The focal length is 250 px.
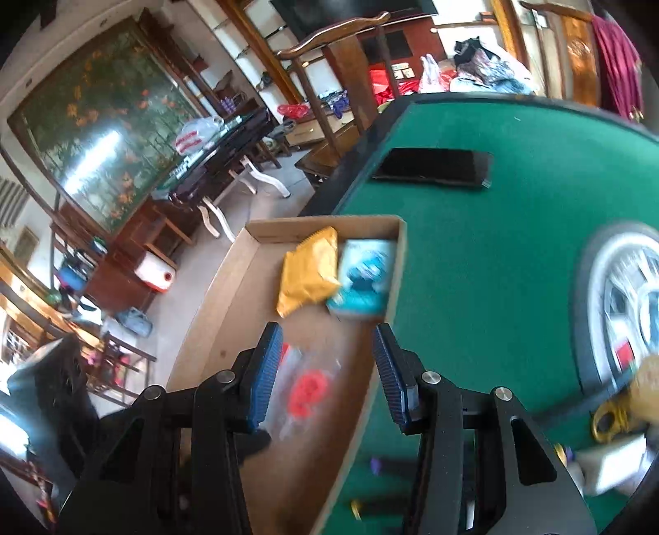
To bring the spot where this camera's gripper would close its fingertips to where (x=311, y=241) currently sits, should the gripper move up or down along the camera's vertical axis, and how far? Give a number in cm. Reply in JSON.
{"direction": "up", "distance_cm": 6.4}

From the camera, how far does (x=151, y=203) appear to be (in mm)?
2153

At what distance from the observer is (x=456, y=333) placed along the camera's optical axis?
17.8cm

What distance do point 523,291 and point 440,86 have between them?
67.59 inches

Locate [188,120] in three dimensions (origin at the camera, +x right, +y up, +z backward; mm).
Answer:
(-1648, 1767, -2314)

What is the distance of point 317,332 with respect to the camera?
22.4 centimetres

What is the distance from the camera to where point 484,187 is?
0.24 metres

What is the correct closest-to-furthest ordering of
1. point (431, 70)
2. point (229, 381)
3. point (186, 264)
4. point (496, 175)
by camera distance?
point (229, 381), point (496, 175), point (431, 70), point (186, 264)

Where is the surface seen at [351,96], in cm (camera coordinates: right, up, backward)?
(8.3, 56.5, -68.9)

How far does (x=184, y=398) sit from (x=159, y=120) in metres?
3.22

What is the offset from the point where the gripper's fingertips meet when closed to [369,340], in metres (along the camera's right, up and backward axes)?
(0.035, -0.023, -0.073)

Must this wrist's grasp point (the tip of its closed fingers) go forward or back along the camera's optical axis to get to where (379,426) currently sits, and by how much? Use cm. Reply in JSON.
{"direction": "forward", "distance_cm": 3.3}

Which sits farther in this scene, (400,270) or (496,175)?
(496,175)

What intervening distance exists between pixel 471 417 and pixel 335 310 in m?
0.16

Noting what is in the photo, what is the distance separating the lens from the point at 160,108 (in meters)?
2.00

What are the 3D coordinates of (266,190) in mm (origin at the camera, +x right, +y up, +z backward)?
(-554, 727, -2233)

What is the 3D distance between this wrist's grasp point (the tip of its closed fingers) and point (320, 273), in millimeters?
99

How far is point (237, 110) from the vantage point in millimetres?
2600

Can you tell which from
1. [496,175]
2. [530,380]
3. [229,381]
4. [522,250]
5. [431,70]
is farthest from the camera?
[431,70]

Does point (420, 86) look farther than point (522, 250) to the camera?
Yes

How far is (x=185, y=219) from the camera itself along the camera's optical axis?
93.46 inches

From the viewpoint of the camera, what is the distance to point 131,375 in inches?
67.91

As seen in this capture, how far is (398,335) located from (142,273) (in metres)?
2.59

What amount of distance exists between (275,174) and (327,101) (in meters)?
0.90

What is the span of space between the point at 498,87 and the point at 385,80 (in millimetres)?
995

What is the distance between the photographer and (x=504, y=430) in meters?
0.05

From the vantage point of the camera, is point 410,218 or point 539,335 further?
point 410,218
